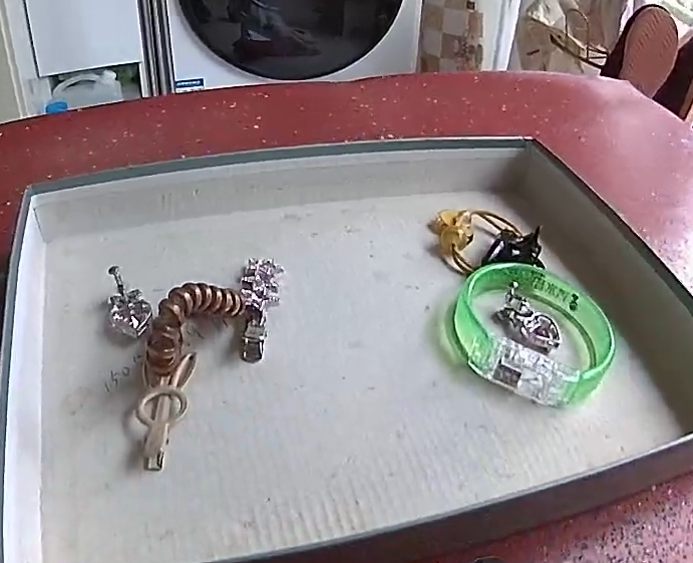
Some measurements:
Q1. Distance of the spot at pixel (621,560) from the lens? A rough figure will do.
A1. Roughly 20 centimetres

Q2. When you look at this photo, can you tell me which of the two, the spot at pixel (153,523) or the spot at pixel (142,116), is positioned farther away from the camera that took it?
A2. The spot at pixel (142,116)

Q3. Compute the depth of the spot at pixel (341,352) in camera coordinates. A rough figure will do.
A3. Roughly 25 centimetres

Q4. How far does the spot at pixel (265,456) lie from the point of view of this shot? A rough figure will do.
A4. Roughly 21 centimetres

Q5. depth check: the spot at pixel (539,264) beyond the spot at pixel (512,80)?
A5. Nope

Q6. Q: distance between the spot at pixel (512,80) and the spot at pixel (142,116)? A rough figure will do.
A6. Roughly 34 centimetres

